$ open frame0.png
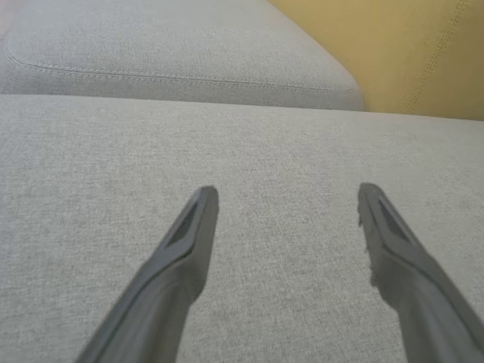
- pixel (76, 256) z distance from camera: 0.18 metres
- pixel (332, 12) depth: 0.75 metres
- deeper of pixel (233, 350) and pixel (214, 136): pixel (214, 136)
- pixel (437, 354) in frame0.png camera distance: 0.06 metres
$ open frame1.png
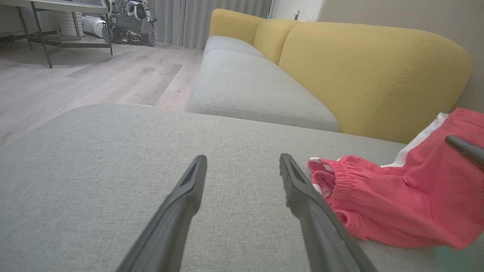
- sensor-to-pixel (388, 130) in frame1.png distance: 0.63 metres
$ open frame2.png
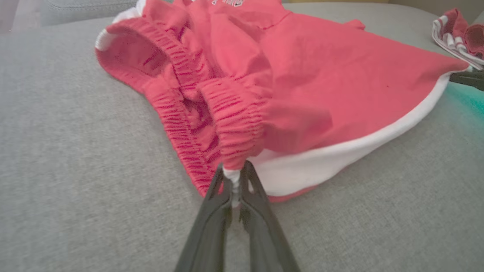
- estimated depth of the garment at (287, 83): 0.18 metres
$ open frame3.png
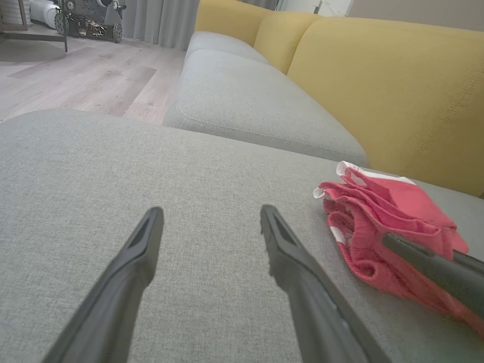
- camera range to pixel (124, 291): 0.06 metres
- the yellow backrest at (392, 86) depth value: 0.75 metres
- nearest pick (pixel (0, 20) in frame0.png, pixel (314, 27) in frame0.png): pixel (314, 27) in frame0.png
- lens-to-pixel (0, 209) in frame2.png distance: 0.10 metres
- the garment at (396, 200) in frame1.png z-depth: 0.21 metres
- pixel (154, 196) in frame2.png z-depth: 0.12 metres
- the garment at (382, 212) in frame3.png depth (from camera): 0.23 metres
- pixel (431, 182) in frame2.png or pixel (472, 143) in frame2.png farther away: pixel (472, 143) in frame2.png
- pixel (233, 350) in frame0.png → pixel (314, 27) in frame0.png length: 0.81 metres
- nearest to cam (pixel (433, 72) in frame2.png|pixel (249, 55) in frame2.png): pixel (249, 55) in frame2.png
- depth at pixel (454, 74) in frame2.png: 0.23 metres
